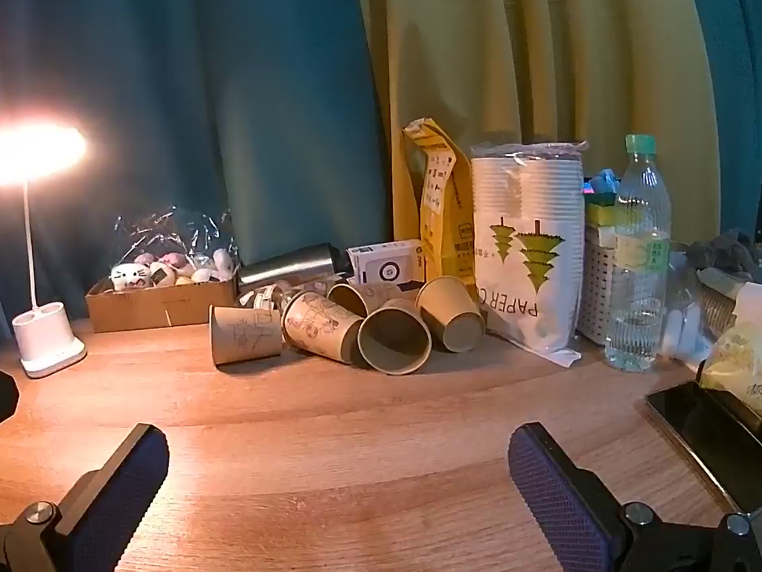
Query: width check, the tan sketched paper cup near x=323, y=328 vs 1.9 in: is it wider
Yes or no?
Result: yes
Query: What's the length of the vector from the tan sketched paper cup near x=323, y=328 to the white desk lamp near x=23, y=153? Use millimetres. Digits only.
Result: 445
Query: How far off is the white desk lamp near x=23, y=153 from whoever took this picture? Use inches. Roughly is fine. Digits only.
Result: 15
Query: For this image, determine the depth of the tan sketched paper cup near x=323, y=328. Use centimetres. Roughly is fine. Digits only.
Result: 45
